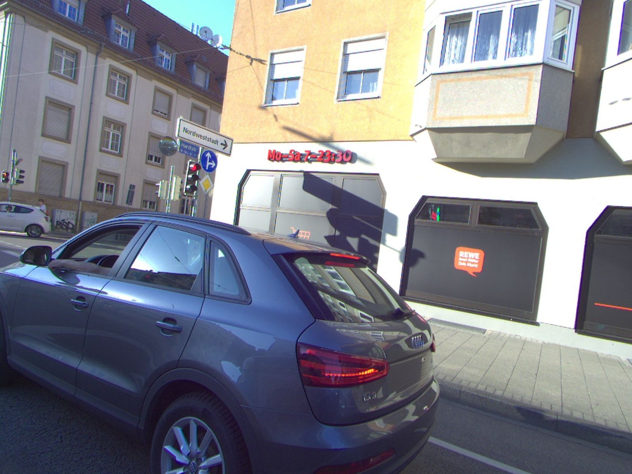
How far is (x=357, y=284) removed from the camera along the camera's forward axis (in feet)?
8.68

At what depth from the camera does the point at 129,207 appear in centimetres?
2790

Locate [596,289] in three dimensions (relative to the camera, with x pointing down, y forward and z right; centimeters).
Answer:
(100, 753, 551)

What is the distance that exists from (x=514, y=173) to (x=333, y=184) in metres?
4.44

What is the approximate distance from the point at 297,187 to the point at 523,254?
6.04 m

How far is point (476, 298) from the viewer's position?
8.63m

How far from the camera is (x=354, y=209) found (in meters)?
10.3

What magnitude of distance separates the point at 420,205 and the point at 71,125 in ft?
78.0

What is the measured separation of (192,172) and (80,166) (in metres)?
10.6

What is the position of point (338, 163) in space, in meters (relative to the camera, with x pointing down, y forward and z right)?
(-1.90, 10.52, 0.61)

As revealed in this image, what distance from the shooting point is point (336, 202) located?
417 inches

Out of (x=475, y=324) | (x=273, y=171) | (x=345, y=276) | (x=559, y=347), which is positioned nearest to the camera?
(x=345, y=276)

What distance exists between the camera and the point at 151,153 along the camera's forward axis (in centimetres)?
2921

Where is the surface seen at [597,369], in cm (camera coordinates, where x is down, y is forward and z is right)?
(206, 614, 454)

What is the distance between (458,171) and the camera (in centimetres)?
894

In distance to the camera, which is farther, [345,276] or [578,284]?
[578,284]

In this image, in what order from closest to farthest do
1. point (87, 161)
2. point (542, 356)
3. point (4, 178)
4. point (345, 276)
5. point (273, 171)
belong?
point (345, 276), point (542, 356), point (273, 171), point (4, 178), point (87, 161)

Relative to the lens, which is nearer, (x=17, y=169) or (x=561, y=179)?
(x=561, y=179)

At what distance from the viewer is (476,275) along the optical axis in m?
8.68

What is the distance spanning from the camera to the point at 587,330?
24.7 feet

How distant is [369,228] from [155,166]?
23878 mm

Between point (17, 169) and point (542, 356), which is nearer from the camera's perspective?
point (542, 356)

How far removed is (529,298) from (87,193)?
26152mm
